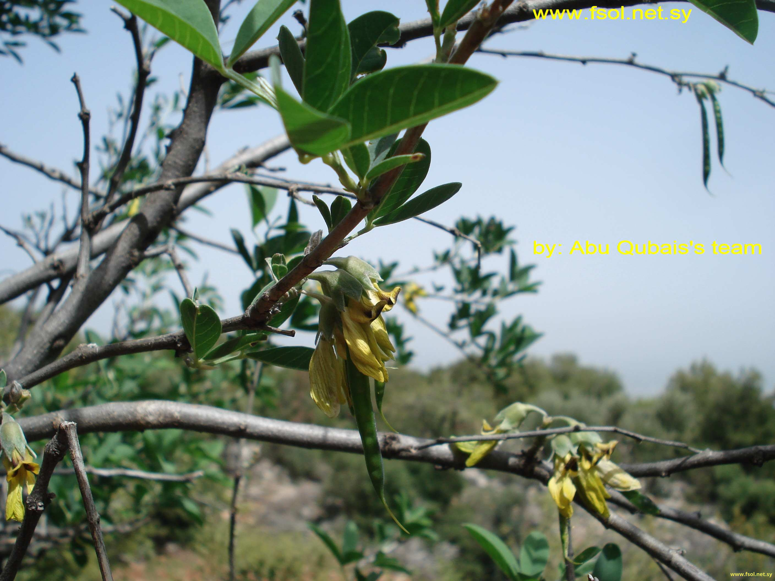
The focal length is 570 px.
> Could you check if the point at [389, 107] is closer to the camera than 6 centimeters? Return JSON.
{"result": false}
> What depth would a depth sensor at the camera report for the yellow flower at [367, 338]? In centimetres, please. Return JSON.
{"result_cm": 12.9}
> is the flower cluster at [349, 331] further away than 30 centimeters from cam
Return JSON.
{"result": false}
> how much further is the point at [20, 463] than the yellow petal at [325, 378] from the cam
In centimetres, please. Return JSON.
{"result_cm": 2.1}
> Let me check the distance from the point at [267, 427] to the flower cluster at [349, 331]. In centimetres, please. Return JSON.
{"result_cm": 9.1}
